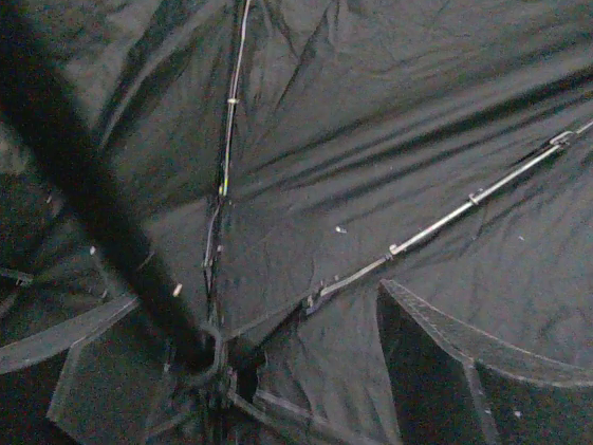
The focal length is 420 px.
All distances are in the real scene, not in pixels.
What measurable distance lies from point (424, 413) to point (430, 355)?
16 millimetres

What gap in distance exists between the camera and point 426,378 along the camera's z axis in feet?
0.315

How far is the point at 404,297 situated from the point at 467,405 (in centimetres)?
4.9

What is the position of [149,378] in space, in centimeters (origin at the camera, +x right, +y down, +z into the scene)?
(-4.5, 4.8, 12.3)

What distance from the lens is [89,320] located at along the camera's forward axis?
97mm

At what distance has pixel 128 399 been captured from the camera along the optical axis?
0.352ft

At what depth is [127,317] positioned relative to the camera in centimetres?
10.7

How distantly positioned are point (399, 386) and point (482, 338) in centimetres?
4.0

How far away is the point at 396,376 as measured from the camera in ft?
0.402

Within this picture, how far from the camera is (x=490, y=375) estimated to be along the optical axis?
0.217ft

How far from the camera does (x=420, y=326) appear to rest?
0.331 feet

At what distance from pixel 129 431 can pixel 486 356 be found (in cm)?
9.2

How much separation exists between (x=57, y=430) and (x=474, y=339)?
0.085 m

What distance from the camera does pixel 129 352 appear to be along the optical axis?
10.8 centimetres

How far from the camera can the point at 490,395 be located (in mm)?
65

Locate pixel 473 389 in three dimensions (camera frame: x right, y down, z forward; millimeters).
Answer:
(31, 29, 72)

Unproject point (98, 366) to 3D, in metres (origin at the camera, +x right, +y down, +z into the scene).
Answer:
(-0.045, 0.033, 0.091)
